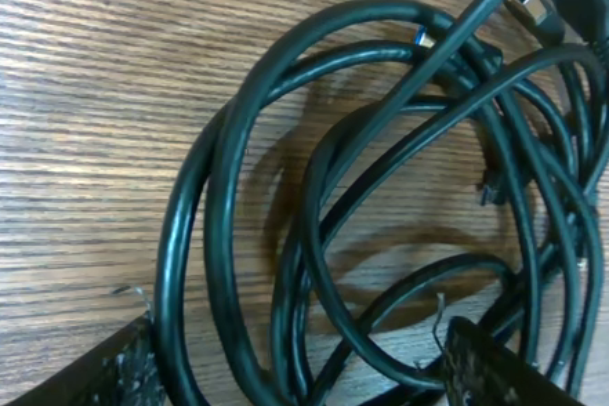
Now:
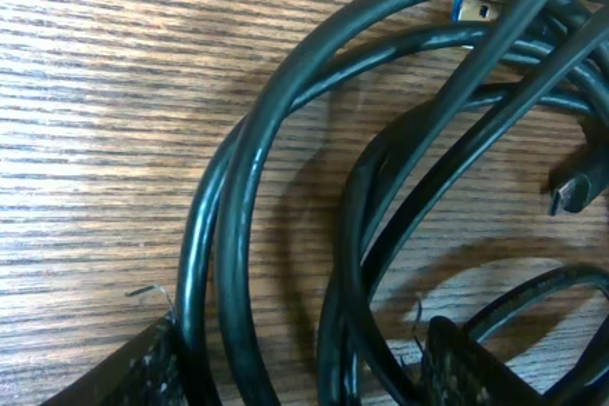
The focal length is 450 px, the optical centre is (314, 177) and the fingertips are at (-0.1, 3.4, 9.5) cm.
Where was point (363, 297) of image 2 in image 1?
[321, 257]
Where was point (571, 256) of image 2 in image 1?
[473, 243]
